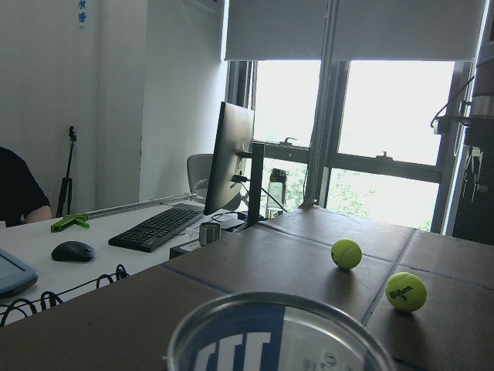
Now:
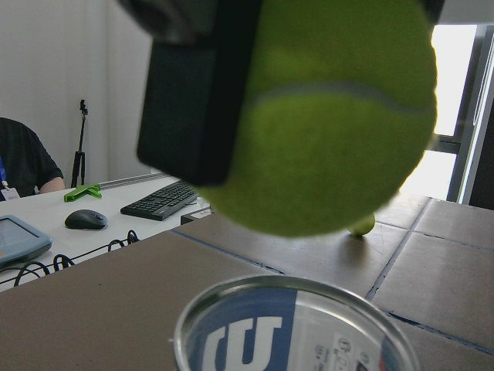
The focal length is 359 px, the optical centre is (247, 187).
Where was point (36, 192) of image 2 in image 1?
[22, 221]
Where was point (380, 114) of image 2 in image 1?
moved
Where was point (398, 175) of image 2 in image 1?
moved
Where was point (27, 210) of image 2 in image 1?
[13, 241]
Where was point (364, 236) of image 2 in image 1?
[352, 269]
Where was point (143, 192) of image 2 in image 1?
[132, 222]
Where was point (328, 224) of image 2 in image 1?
moved
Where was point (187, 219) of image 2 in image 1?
[176, 251]
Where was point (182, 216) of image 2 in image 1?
[171, 249]
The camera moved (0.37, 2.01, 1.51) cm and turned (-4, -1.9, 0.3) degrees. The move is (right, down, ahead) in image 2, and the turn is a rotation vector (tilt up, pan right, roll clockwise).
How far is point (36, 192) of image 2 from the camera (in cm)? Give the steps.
In image 1: (22, 221)
Lens distortion: small
Corrected for the turn = (22, 221) rotated by (4, 1.9, -0.3) degrees = (39, 197)
Shift in y = 197 - 192 = 5 px, too small to triangulate
Depth ≈ 149.6 cm
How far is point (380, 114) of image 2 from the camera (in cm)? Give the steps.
In image 1: it moved, so can't triangulate
Depth ≈ 9.8 cm
